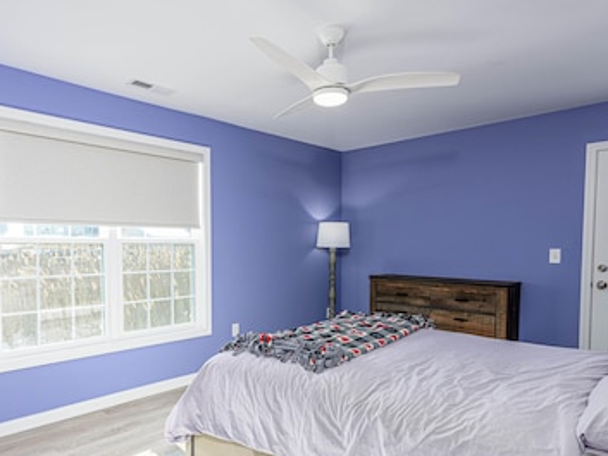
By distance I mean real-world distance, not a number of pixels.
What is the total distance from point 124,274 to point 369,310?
2.67m

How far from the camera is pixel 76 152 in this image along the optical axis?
315 cm

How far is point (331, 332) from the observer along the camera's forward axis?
2581 mm

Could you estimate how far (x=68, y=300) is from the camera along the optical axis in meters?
3.13

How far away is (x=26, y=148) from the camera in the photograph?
2902mm

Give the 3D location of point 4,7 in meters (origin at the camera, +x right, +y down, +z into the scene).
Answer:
(-1.50, -1.09, 2.18)

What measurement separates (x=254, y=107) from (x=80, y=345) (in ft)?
7.71

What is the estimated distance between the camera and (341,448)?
170cm

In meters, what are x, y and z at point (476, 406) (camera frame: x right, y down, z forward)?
(0.64, 0.68, 1.66)

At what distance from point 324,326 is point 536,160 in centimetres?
261

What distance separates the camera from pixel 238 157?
432 cm

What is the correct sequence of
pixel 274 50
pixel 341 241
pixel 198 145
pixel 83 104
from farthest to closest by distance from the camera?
pixel 341 241 → pixel 198 145 → pixel 83 104 → pixel 274 50

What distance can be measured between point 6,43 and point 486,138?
3.94 m

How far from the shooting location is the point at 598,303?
3.76 meters

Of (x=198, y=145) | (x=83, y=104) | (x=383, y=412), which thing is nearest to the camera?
(x=383, y=412)

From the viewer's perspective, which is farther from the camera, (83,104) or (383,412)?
(83,104)

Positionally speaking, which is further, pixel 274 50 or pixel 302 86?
pixel 302 86

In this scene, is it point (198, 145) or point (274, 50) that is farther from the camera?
point (198, 145)

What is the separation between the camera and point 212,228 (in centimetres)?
404

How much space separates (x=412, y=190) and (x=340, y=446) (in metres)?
3.59

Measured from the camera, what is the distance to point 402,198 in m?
4.99

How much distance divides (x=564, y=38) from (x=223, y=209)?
9.16ft

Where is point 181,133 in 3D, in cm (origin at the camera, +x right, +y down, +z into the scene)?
(-108, -81, 385)
